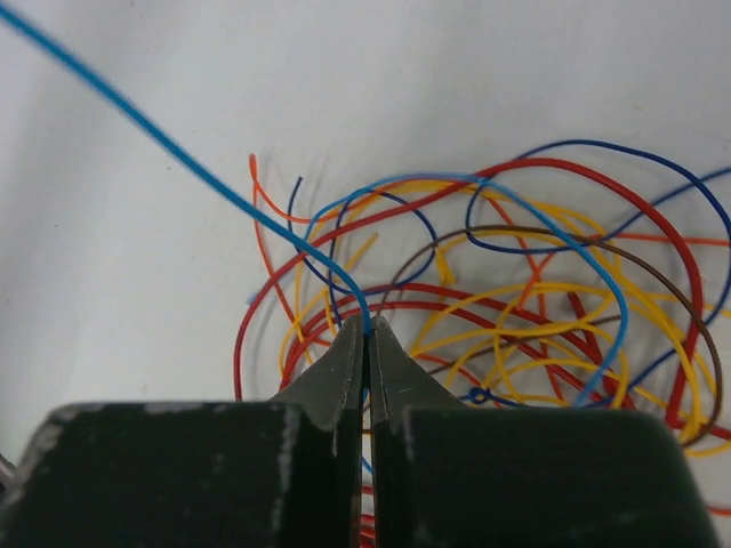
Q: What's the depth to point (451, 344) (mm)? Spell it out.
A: One hundred eighty-three millimetres
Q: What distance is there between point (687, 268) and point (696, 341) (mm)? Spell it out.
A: Twenty-five millimetres
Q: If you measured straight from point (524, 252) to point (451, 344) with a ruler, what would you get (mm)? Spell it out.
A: Forty-seven millimetres
